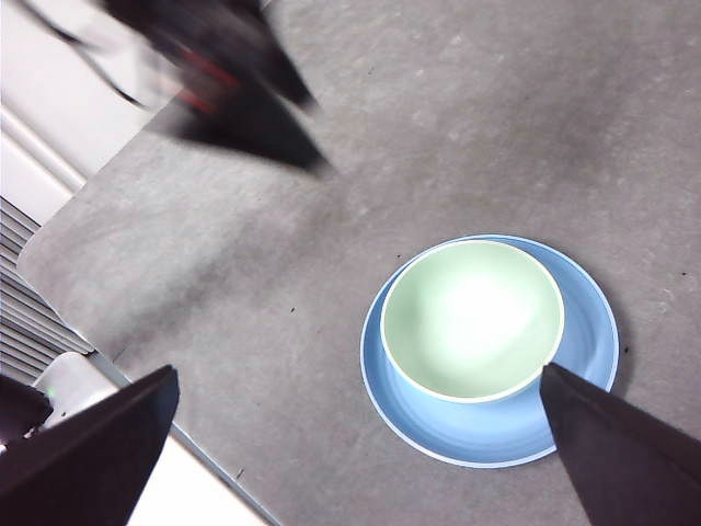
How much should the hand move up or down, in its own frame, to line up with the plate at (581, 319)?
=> Down 11.3 centimetres.
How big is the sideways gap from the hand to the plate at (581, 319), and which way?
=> Right 17.6 centimetres.
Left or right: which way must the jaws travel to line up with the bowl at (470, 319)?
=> Right.
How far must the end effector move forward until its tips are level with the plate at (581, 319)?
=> 24.6 centimetres.
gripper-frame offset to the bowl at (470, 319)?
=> Right 9.6 centimetres; down 13.0 centimetres; forward 27.7 centimetres.
